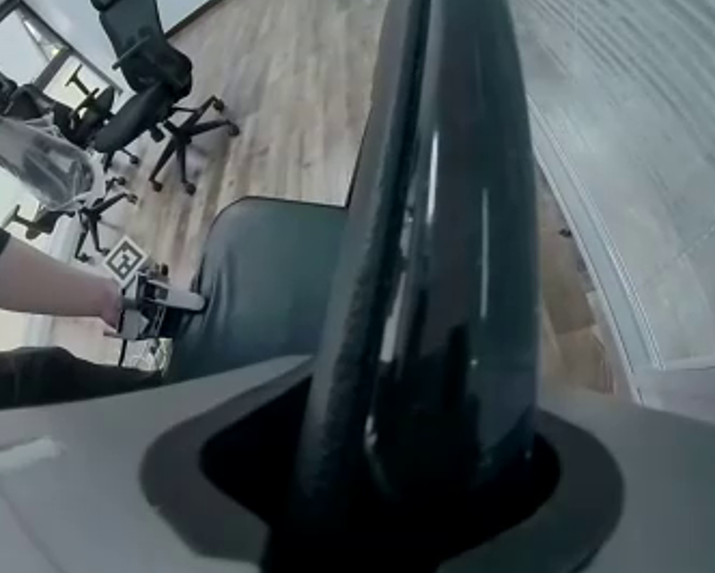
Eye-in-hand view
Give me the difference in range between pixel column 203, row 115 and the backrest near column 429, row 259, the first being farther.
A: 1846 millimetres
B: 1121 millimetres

A: 1846 millimetres

